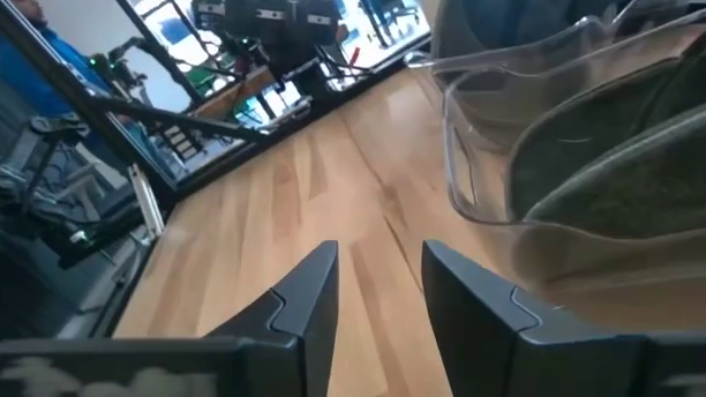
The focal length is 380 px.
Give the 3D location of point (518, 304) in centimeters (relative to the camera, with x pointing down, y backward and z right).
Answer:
(1.9, -6.9, 3.0)

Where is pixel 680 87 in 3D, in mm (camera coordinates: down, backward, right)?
(-66, -220, 193)

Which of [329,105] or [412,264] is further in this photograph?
[329,105]

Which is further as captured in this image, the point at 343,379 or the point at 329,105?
the point at 329,105

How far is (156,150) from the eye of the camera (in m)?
0.74

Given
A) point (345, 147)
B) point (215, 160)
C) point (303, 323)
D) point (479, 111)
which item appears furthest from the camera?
point (215, 160)

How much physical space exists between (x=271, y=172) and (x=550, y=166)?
464 millimetres

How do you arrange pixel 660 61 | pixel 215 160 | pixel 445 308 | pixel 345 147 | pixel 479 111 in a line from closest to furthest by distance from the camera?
pixel 445 308
pixel 660 61
pixel 479 111
pixel 345 147
pixel 215 160

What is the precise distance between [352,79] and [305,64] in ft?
0.34

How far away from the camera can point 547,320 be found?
6.3cm

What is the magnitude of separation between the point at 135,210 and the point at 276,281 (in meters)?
0.54

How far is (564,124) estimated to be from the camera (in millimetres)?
259

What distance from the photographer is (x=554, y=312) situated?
6.6cm

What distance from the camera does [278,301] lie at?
68 millimetres

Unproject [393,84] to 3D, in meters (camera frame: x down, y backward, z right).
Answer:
(-0.202, -0.670, 0.073)

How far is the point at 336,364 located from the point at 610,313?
0.560 ft

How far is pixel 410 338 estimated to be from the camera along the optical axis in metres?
0.25

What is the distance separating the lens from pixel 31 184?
728mm

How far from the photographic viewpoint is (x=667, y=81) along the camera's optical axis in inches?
8.92

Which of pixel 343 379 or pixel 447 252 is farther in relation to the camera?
pixel 343 379

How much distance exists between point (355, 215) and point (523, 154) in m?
0.19

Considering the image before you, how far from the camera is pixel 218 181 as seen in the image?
74.4 centimetres

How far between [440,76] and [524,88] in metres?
0.07
